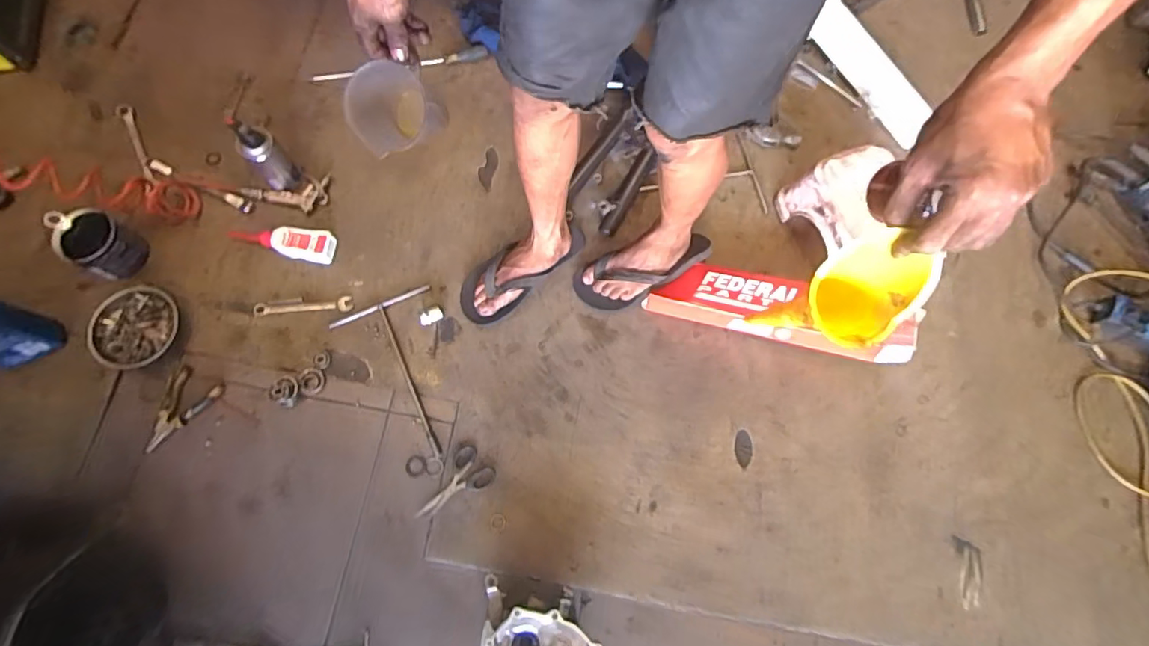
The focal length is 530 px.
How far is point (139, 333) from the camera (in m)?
1.023
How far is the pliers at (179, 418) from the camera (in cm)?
100.6
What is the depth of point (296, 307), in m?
1.046
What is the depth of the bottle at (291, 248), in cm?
106.3
